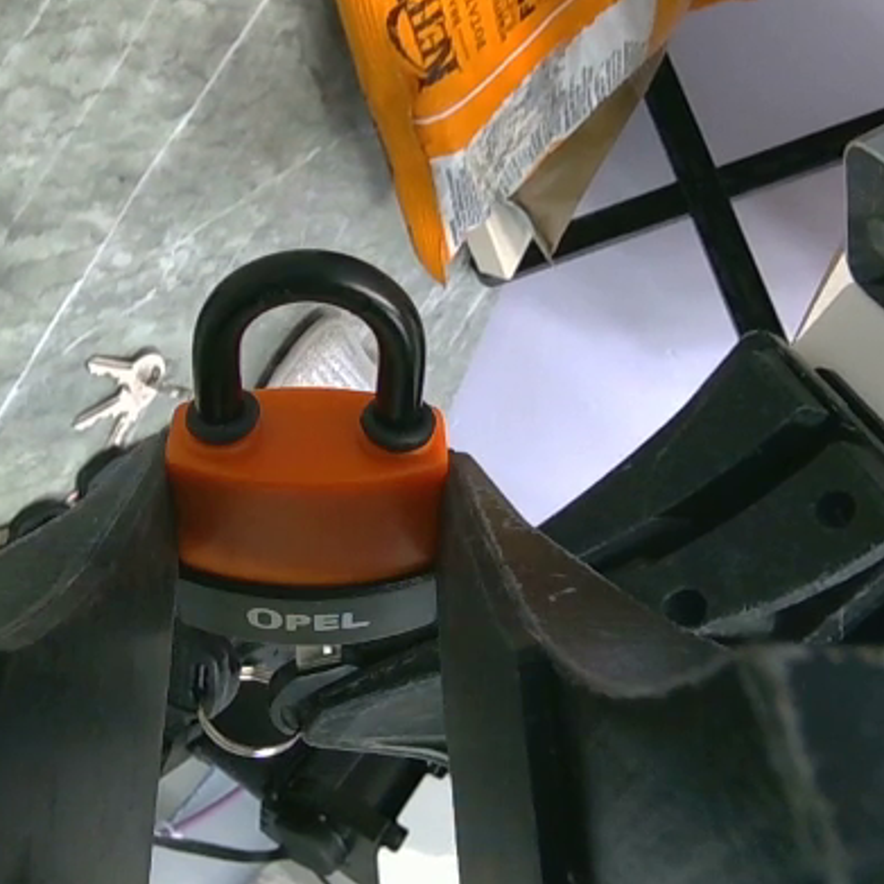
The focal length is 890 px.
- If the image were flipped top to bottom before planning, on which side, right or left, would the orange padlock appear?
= left
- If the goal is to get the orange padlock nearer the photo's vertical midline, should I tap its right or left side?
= left
